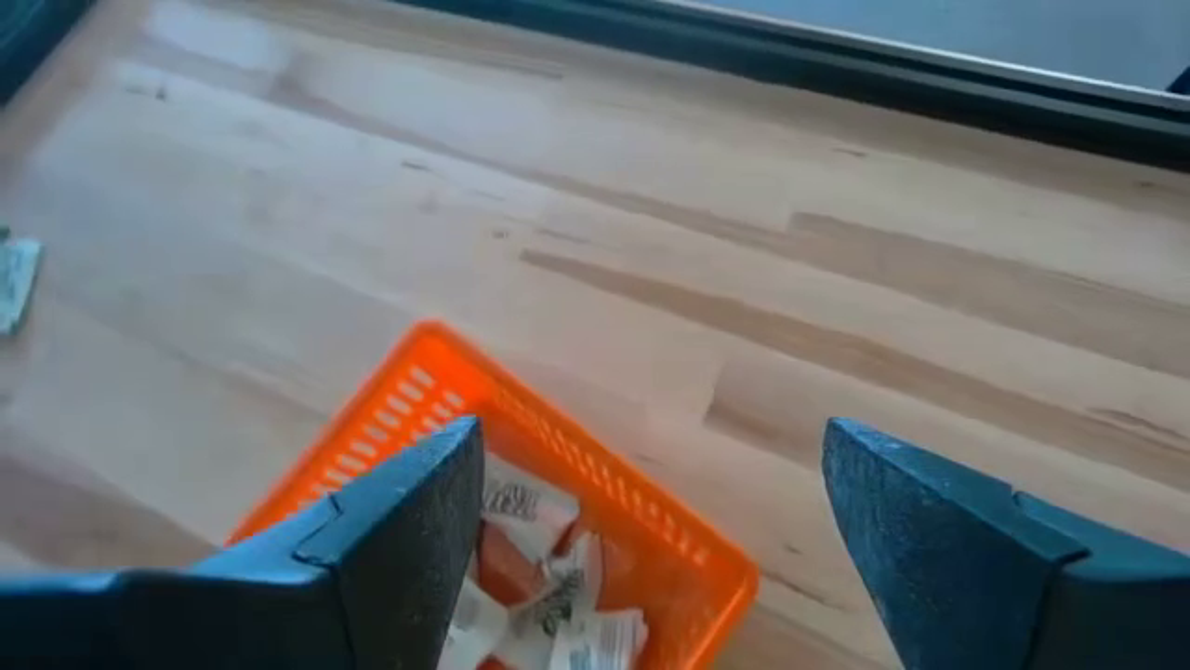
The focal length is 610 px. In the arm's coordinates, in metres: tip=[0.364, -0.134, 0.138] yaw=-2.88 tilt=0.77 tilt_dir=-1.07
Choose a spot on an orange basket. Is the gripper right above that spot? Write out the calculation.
Orange basket: at (679, 574)
Where the gripper would land: (710, 520)
Gap right in the image ≈ -0.013 m
Gap up in the image ≈ -0.020 m
Image right, in the arm's axes = (cos(yaw), sin(yaw)) = (cos(-2.88), sin(-2.88)) = (-0.966, -0.259)
Image up, in the arm's axes = (-sin(yaw), cos(yaw)) = (0.259, -0.966)
Move = gap right · image right + gap up · image up = -0.013 · (-0.966, -0.259) + (-0.020) · (0.259, -0.966) = (0.007, 0.023) m
Goal = tip + move = (0.364, -0.134) + (0.007, 0.023) = (0.371, -0.111) m
Length of the move = √(0.007² + 0.023²) = 0.024 m
Lined up (within 0.02 m)? 0.024 ≥ 0.02, so no
